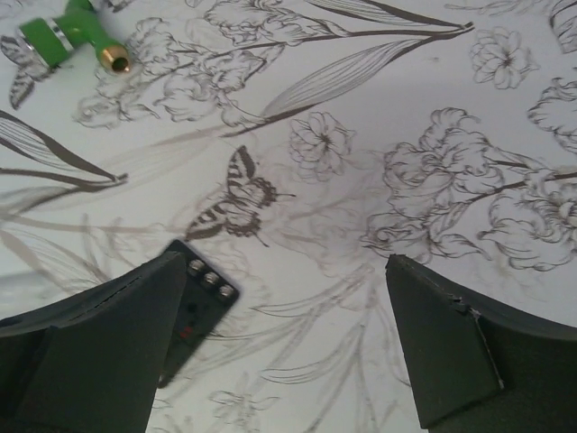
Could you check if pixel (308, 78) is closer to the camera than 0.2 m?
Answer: no
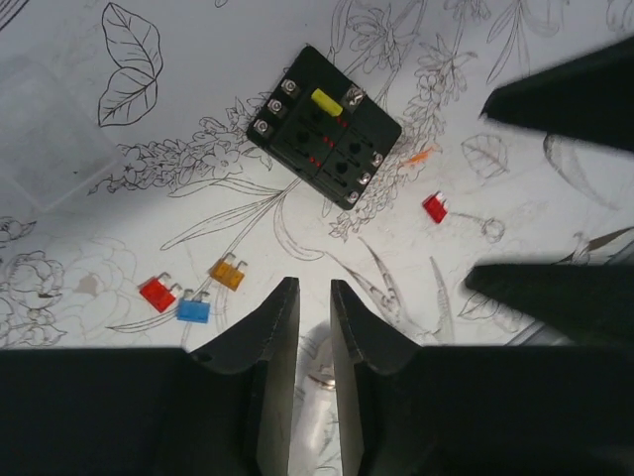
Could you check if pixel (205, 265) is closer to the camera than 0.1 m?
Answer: no
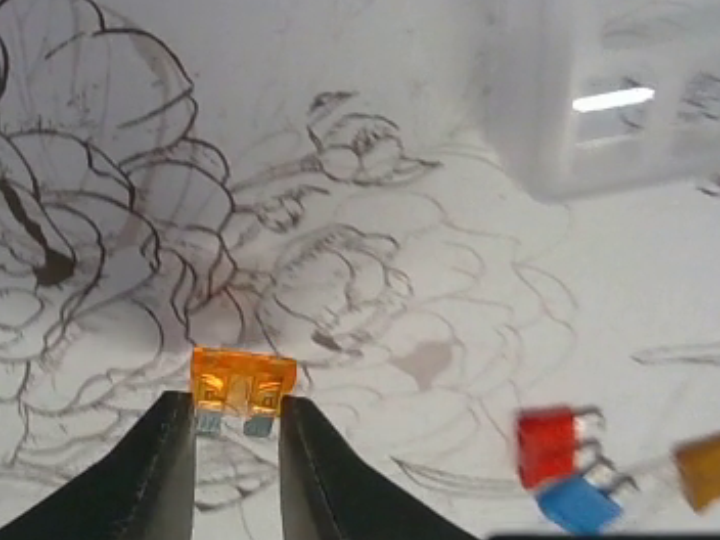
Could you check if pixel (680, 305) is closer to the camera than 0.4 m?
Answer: yes
